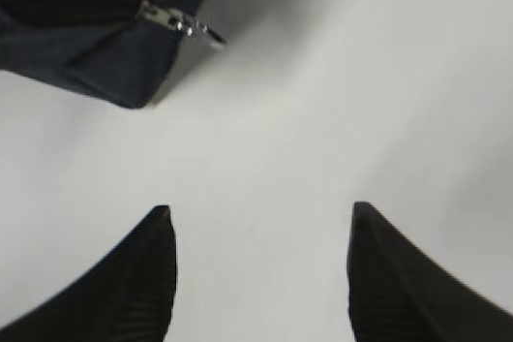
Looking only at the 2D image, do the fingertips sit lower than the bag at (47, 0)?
yes
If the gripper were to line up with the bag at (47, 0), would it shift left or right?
left
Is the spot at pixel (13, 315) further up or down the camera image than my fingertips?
down
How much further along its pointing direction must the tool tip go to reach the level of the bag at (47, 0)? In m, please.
0.038
